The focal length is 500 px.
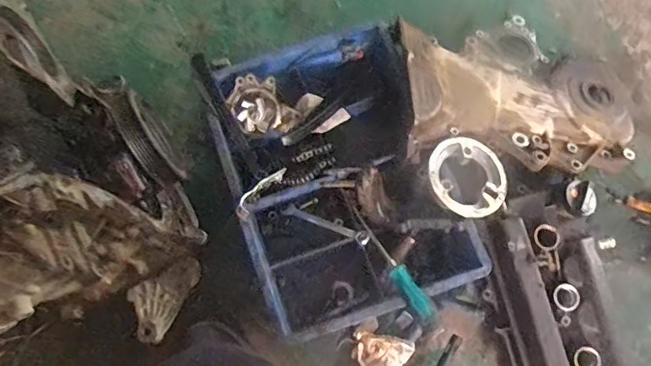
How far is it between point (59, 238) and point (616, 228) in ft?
2.668

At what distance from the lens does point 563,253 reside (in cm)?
72.1

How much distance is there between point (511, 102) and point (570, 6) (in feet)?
0.888

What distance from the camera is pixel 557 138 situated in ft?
2.503

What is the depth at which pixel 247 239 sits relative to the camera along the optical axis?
0.719 meters

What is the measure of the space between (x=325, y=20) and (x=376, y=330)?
552 millimetres

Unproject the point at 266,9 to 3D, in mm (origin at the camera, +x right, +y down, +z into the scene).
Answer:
(-112, -327, 935)

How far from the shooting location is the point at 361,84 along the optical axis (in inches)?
31.93

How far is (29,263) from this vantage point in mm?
541

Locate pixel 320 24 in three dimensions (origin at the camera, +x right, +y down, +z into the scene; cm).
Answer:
(-1.0, -29.3, 91.3)

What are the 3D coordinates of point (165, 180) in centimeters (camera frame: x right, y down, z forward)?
(-21.5, -0.3, 66.8)

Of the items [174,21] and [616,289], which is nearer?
[616,289]

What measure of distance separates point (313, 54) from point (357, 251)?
32.6 centimetres

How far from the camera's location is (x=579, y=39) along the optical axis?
34.29 inches

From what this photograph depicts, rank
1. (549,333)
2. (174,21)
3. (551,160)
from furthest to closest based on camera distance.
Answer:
(174,21) > (551,160) > (549,333)

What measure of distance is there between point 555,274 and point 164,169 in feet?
1.876

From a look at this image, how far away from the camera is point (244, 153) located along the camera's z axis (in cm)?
77.7

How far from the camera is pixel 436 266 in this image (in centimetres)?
76.8

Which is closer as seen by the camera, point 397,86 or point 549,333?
point 549,333

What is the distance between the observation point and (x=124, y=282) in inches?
26.54

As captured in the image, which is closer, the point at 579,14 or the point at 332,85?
the point at 332,85

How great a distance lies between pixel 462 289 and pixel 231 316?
37.1 centimetres

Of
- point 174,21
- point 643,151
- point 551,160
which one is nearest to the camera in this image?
point 551,160
